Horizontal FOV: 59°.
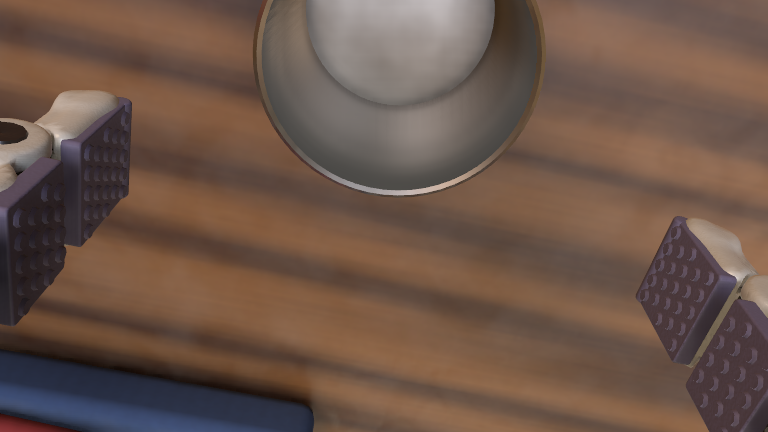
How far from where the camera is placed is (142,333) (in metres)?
0.41

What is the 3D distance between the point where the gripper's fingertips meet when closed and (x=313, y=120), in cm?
13.4

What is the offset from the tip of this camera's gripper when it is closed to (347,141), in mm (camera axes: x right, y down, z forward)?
(-19, -28, 132)

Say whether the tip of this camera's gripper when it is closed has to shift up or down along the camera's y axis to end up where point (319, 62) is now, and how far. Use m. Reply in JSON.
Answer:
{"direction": "up", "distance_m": 0.068}

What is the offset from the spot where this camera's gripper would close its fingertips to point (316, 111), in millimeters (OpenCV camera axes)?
(-31, -40, 132)

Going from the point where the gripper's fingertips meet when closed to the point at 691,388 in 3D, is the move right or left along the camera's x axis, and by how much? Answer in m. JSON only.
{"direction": "right", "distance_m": 0.055}

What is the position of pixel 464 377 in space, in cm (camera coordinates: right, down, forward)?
(4.9, 9.8, 41.7)

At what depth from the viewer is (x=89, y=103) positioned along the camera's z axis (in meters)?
0.13

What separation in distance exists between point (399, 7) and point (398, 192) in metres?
0.10

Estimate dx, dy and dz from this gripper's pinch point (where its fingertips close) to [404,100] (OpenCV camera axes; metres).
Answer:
(0.006, -0.052, 0.175)

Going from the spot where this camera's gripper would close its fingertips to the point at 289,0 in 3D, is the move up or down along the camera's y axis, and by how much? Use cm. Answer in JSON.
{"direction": "up", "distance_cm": 8.0}

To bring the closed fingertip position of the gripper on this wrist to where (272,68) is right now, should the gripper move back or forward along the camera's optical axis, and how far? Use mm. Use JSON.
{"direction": "forward", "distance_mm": 100}

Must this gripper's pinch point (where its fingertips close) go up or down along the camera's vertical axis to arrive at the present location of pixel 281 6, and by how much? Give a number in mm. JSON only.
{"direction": "up", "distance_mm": 73}

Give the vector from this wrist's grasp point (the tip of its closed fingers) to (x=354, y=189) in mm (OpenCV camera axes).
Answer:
(-15, -7, 107)

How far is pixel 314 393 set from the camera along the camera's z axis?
0.43 metres

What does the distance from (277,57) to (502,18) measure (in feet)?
0.32

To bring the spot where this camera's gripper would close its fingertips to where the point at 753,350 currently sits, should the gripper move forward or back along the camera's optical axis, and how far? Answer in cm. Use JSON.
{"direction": "back", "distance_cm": 3.5}

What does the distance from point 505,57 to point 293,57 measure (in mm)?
86

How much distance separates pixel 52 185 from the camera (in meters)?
0.11

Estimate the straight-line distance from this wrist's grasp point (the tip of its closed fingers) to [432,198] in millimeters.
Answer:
211
